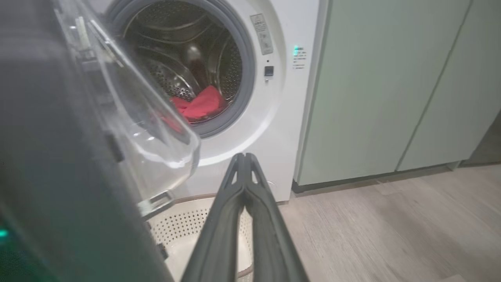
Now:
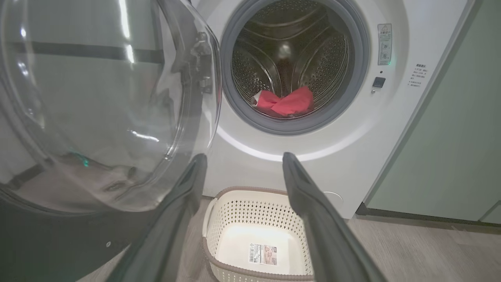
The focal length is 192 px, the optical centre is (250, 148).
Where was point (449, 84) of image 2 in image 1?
[330, 60]
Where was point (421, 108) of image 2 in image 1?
[314, 87]
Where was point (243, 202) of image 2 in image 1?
[178, 216]
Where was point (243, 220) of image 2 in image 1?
[185, 233]
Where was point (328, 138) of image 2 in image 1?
[242, 132]
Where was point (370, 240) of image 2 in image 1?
[309, 214]
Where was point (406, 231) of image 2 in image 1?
[340, 196]
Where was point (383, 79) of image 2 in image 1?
[272, 67]
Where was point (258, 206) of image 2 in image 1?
[195, 215]
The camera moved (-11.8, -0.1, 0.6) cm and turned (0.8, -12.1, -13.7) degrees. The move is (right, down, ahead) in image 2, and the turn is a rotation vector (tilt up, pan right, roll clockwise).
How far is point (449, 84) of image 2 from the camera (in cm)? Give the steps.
Same point in image 1: (330, 60)
Lens distortion: too large to triangulate
Depth by eye ≈ 42.6 cm
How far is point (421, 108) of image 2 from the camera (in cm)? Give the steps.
Same point in image 1: (314, 87)
Lens distortion: too large to triangulate
Depth by eye ≈ 47.3 cm
